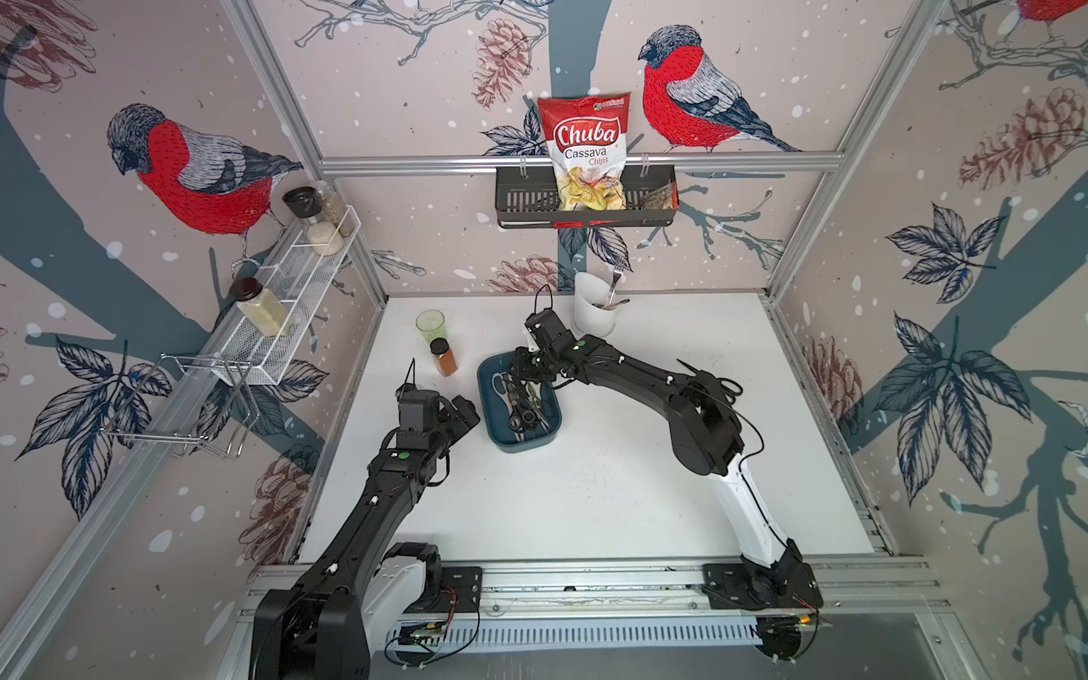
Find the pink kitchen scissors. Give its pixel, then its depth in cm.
(501, 382), 101.7 cm
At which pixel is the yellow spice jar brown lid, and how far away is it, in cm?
(263, 308), 67.4 cm
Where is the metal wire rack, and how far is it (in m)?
(202, 406), 0.674 m
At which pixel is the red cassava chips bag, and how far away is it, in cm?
(586, 149), 83.3 cm
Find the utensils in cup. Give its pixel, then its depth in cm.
(609, 304), 108.9 cm
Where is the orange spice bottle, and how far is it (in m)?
(444, 357), 1.002 m
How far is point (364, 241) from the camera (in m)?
1.126
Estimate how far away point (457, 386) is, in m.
1.027
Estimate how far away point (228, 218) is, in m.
0.731
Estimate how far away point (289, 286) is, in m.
0.812
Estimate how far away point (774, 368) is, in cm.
106.9
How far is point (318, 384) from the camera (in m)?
0.975
